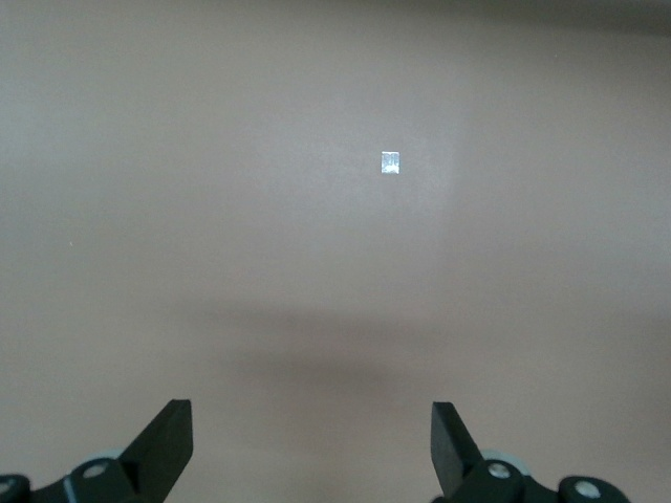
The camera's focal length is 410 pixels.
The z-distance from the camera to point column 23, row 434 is 609 millimetres.
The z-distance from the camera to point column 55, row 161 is 575 millimetres.
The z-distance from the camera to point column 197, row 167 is 574 millimetres.
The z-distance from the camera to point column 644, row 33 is 554 millimetres.
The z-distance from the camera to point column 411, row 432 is 604 millimetres.
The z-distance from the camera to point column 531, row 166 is 570 millimetres.
